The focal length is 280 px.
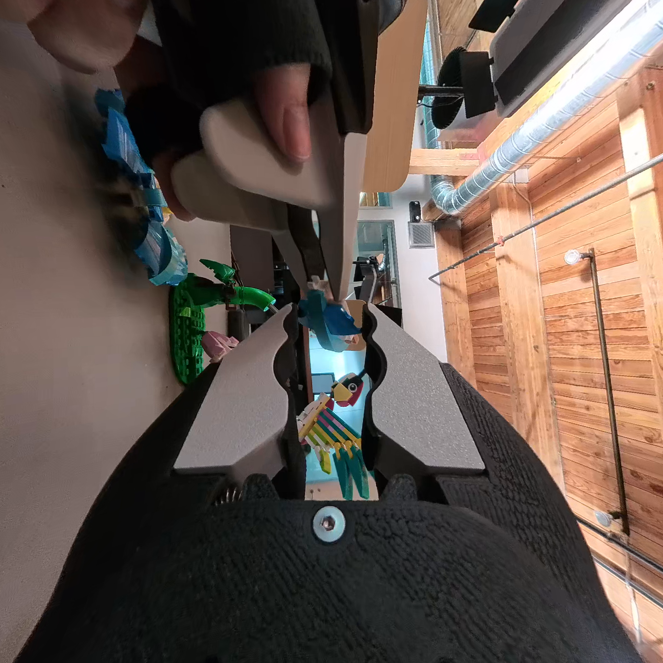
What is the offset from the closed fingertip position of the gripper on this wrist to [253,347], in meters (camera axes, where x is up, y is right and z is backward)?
(-0.019, -0.028, 0.052)

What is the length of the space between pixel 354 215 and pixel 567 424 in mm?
3718

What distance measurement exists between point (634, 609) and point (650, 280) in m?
2.718

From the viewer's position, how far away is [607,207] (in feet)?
7.636

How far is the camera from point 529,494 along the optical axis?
58 mm

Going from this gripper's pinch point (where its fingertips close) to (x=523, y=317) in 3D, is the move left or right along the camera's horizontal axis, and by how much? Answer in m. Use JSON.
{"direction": "right", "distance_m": 2.046}

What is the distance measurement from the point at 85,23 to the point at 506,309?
138.41 inches

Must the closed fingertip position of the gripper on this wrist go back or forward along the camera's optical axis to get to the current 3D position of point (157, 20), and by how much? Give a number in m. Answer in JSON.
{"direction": "back", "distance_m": 0.075}

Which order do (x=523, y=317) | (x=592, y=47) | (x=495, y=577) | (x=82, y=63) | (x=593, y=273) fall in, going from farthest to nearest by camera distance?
(x=523, y=317), (x=593, y=273), (x=592, y=47), (x=82, y=63), (x=495, y=577)

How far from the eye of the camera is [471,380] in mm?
4136

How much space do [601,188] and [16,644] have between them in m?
2.779

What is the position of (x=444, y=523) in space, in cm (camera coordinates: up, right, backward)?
(-3.4, 2.0, -5.0)

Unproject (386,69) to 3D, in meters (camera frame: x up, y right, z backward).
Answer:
(0.488, 0.102, -0.518)

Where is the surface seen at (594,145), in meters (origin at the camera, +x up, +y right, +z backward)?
(1.598, 2.268, -2.395)

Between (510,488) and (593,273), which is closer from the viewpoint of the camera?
(510,488)

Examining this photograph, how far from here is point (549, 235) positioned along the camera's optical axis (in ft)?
9.324

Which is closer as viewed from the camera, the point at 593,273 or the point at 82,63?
the point at 82,63

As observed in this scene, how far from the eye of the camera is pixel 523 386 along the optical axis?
2915 mm

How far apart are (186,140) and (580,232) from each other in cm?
347.9

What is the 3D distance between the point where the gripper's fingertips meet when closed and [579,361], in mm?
3446

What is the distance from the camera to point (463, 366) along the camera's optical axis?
4141mm

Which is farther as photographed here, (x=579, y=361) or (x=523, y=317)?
(x=523, y=317)

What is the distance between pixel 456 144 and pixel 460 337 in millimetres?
2487

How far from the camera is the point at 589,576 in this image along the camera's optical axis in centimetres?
4.7

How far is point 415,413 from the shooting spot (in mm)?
76

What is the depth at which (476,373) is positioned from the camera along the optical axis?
413.1 cm

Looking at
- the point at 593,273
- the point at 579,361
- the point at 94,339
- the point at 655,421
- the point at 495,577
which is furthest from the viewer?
the point at 579,361
